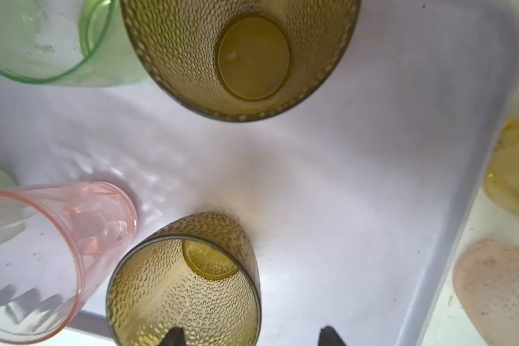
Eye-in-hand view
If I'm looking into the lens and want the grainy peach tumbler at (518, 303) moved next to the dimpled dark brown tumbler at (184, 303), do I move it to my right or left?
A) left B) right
B
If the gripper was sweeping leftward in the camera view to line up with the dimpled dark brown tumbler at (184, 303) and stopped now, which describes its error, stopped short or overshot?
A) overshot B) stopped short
B
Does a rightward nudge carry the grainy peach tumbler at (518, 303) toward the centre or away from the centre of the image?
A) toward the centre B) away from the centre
B
